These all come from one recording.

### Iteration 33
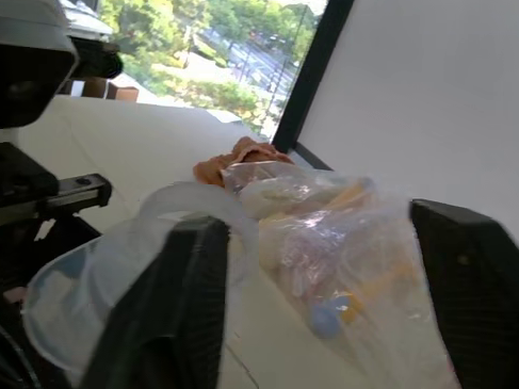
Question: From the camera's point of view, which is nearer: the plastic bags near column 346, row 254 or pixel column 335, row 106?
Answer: The plastic bags near column 346, row 254.


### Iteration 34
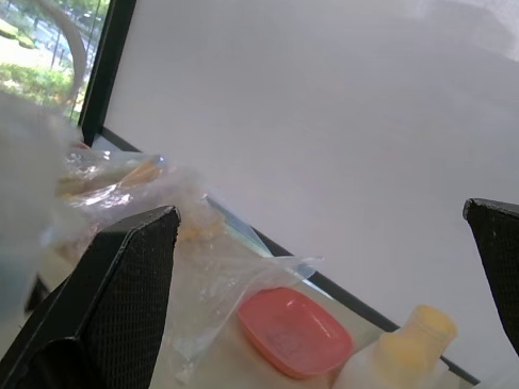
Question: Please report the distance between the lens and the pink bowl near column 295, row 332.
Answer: 52.2cm.

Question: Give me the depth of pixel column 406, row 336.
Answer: 46.5cm.

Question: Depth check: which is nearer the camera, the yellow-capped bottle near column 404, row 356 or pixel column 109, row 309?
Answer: Pixel column 109, row 309.


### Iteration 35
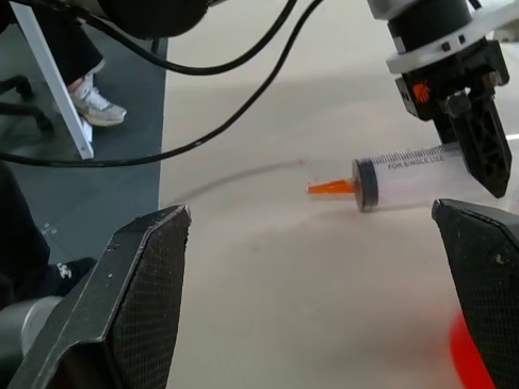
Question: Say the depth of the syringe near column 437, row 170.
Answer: 26.9cm.

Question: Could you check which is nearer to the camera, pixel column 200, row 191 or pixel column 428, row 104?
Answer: Pixel column 428, row 104.

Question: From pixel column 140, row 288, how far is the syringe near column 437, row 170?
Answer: 24.2cm.

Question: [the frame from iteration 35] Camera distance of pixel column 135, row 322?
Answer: 6.6cm.

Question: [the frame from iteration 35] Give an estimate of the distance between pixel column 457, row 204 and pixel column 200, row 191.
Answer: 24.8cm.

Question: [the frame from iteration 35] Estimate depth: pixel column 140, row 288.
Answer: 6.9cm.

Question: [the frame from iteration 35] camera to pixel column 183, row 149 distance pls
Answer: 35.3cm.

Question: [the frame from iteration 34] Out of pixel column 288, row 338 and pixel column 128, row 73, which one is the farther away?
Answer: Pixel column 128, row 73.

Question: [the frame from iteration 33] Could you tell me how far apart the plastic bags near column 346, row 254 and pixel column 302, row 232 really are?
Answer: 5.4cm.

